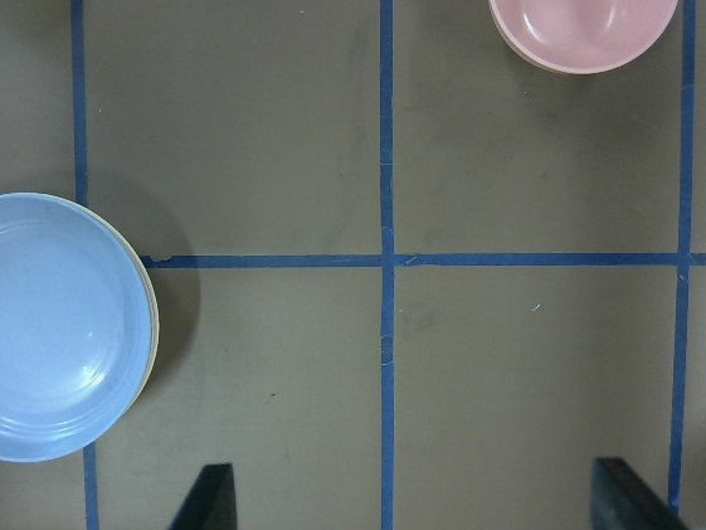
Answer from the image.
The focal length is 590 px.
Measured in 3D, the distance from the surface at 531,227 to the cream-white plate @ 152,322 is 307 millimeters.
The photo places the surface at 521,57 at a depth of 458 millimeters.
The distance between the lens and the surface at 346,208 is 471 millimeters.
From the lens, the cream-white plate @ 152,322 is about 454 millimeters away.
